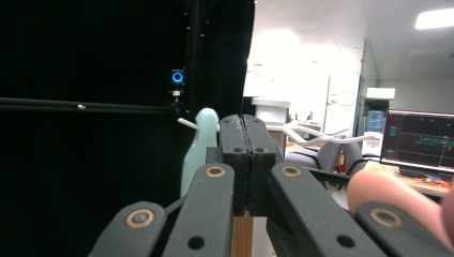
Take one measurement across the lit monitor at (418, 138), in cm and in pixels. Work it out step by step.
Physical size ≈ 31.4 cm
Opposite edges: (417, 164), (420, 113)
Size in the image = √((420 - 417)² + (164 - 113)²) = 51 px
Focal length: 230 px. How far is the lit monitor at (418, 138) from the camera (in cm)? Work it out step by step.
Distance = focal length · physical size / size in the image = 230 · 31.4 / 51 = 141.6 cm
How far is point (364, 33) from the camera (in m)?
3.786
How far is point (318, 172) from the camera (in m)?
1.078
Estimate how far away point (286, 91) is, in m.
4.972
